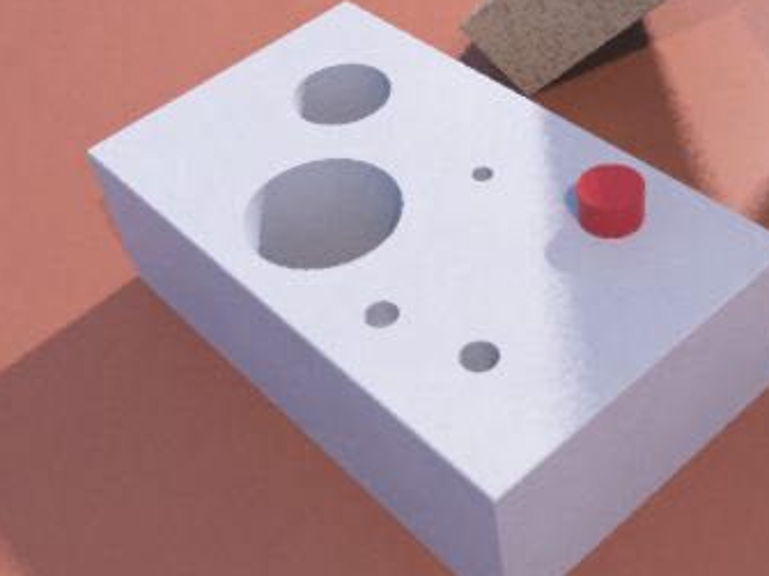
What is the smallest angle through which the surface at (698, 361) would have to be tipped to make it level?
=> 90 degrees
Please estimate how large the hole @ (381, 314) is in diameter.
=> 0.8 cm
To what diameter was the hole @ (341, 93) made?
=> 2.8 cm
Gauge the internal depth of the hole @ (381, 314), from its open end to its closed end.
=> 0.7 cm
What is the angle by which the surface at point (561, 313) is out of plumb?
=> 90 degrees
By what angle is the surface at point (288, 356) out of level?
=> 90 degrees
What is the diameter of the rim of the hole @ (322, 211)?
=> 4.0 cm
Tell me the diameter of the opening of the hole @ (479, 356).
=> 0.9 cm
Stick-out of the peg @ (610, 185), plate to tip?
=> 0.9 cm
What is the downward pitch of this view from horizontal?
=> 46 degrees
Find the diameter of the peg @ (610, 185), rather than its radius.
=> 1.5 cm
